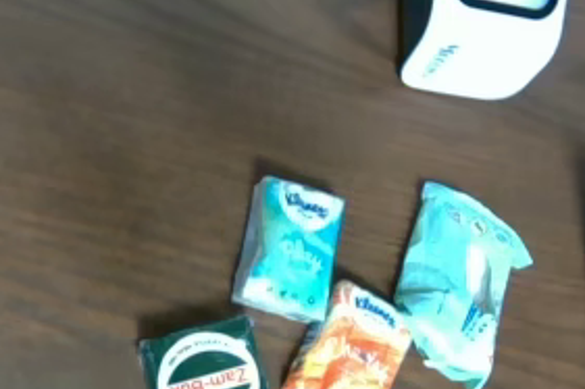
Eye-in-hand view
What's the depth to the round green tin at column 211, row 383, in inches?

14.3in

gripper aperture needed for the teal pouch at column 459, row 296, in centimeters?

6.1cm

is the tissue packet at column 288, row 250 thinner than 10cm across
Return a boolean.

true

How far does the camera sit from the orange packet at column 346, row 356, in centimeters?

37.5cm

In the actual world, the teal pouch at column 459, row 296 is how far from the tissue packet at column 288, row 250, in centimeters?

10.3cm

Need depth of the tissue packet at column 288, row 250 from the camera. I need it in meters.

0.377m

